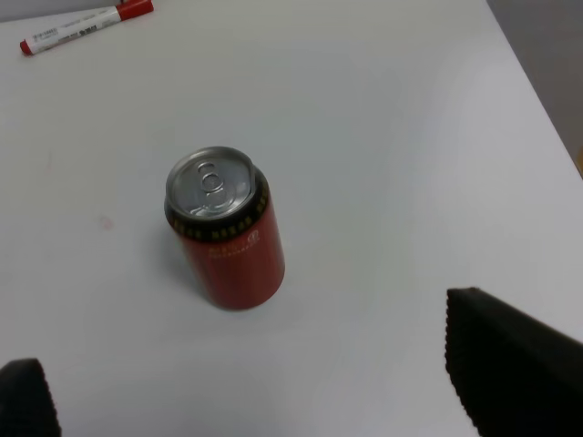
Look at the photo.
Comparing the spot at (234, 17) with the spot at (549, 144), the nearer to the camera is the spot at (549, 144).
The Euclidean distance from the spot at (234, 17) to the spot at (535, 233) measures 363 mm.
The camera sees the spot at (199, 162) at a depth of 291 mm.
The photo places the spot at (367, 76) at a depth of 489 mm.
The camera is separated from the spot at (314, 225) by 392 mm.
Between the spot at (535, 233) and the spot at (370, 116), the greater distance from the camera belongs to the spot at (370, 116).
